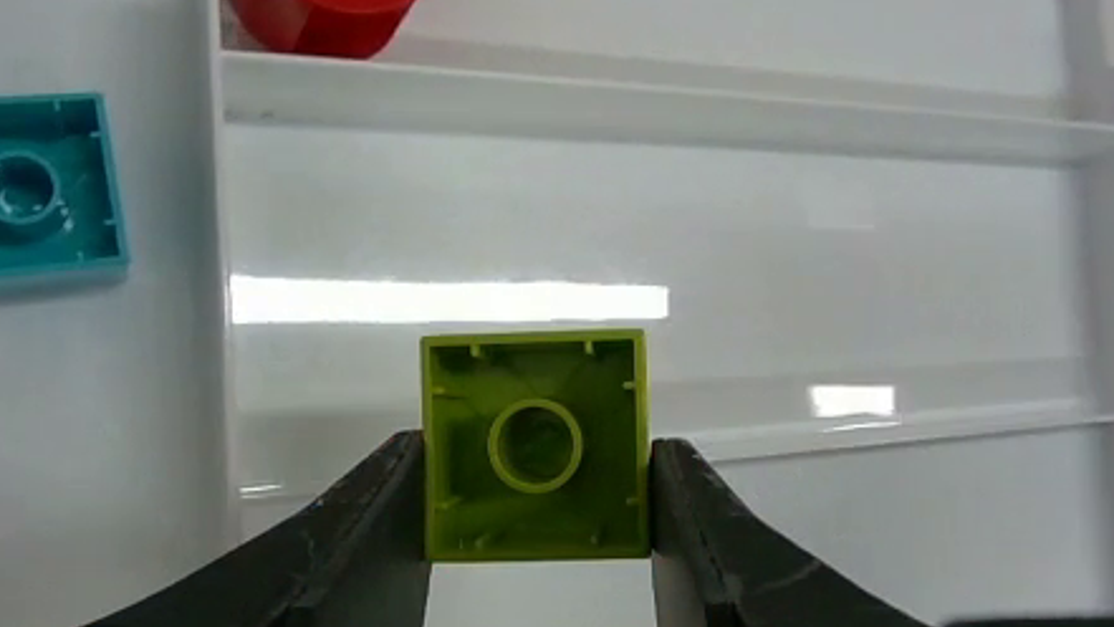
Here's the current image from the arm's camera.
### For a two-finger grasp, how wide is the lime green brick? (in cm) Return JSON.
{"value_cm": 3.2}

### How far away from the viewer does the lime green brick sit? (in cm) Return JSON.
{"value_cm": 14.0}

